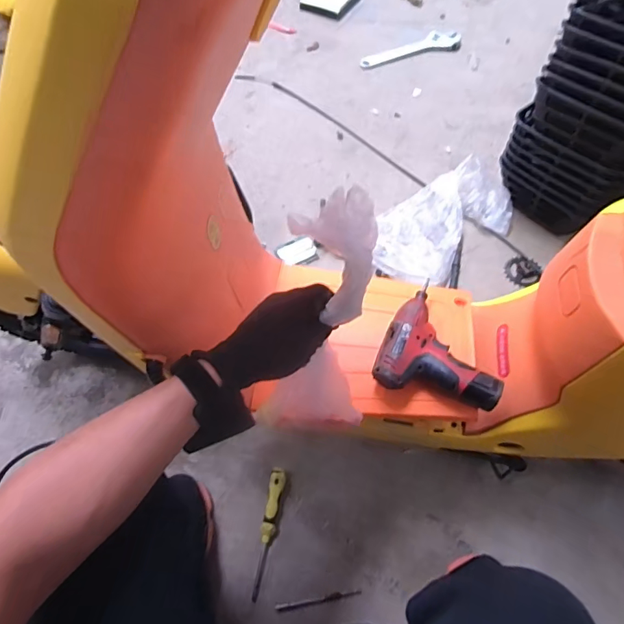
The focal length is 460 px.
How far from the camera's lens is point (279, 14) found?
1.564 m

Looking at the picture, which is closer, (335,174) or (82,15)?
(82,15)

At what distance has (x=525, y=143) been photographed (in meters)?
1.004

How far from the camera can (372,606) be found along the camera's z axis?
73.6 cm

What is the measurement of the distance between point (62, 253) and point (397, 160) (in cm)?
106.7

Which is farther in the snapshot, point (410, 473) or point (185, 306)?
point (410, 473)

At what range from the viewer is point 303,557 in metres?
0.775

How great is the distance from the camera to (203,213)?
19.76 inches

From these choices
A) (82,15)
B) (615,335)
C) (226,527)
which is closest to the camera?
(82,15)

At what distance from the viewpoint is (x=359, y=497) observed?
828 millimetres

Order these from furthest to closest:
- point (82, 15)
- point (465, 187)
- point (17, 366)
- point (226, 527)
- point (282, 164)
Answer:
point (282, 164) → point (465, 187) → point (17, 366) → point (226, 527) → point (82, 15)

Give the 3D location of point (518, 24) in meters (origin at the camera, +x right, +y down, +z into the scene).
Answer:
(0.709, -0.987, 1.564)

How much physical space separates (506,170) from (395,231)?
0.964 ft

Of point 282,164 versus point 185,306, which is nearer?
point 185,306

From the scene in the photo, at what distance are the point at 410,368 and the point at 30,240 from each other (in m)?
0.476

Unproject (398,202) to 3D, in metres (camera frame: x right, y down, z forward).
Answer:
(0.224, -0.284, 1.178)

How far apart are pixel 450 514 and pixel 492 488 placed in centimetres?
9.3

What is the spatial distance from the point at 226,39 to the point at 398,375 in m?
0.485

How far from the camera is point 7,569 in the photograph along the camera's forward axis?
0.916ft

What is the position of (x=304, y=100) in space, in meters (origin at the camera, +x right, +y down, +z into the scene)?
(-0.022, -0.635, 1.368)

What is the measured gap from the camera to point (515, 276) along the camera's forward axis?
1059 mm

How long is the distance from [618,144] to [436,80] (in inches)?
28.45

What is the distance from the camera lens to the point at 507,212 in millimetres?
1127
